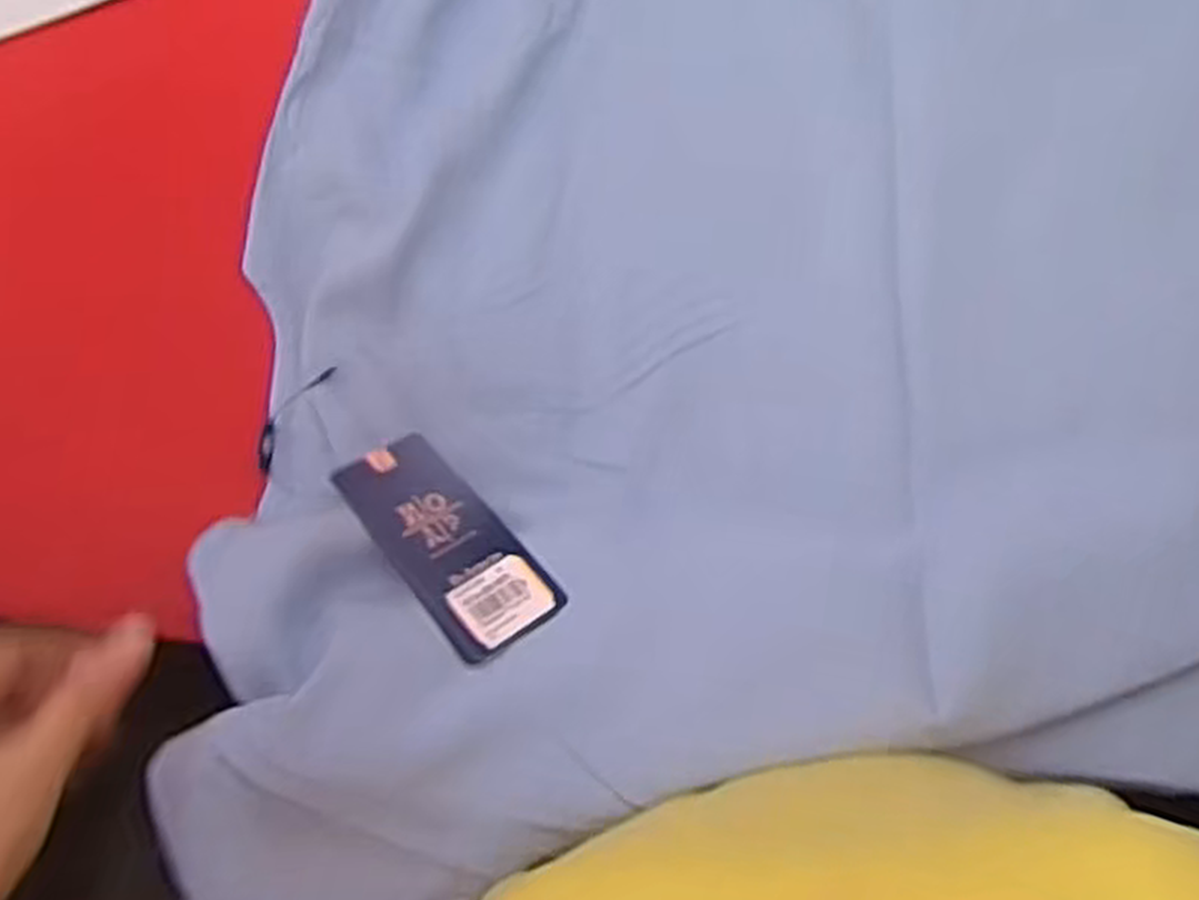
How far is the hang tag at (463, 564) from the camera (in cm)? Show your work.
Opposite edges: (376, 448), (520, 638)
Actual size ≈ 10.3 cm
Size in the image = √((520 − 376)² + (638 − 448)²) = 238 px
Focal length ≈ 1050 px
Depth = focal length × actual size / size in the image = 1050 × 10.3 / 238 = 45.4 cm
